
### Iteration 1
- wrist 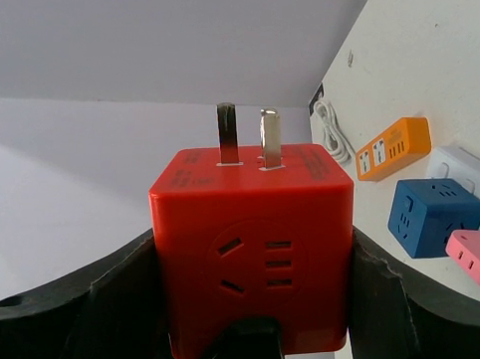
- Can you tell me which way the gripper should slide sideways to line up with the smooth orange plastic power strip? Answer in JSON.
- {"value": "right"}

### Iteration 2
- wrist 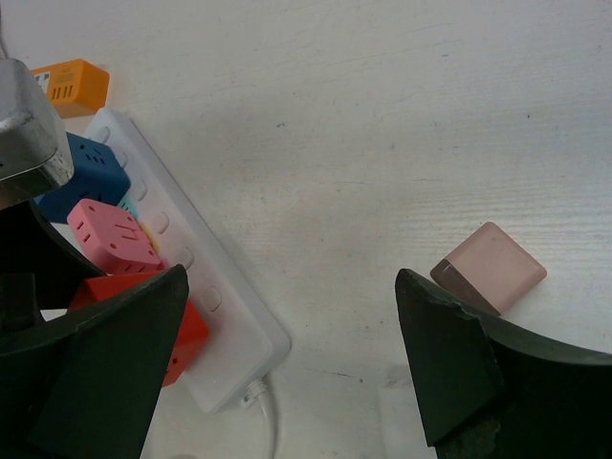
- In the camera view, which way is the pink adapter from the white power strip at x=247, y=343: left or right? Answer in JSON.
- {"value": "left"}
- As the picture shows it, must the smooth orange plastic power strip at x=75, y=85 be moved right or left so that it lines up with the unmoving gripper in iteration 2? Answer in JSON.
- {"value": "right"}
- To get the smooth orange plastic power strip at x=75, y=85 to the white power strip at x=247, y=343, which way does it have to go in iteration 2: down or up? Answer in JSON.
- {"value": "down"}
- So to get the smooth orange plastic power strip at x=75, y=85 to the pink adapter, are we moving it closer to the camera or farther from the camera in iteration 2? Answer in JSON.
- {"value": "closer"}
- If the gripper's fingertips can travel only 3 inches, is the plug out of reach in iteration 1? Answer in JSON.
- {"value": false}
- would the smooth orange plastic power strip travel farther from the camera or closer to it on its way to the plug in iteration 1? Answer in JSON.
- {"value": "closer"}
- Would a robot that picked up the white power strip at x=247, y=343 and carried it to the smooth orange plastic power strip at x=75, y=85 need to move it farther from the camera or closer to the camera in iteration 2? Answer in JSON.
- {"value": "farther"}
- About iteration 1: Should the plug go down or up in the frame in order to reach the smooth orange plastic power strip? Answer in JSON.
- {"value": "up"}
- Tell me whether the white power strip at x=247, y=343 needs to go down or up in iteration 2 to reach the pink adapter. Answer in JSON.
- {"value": "up"}
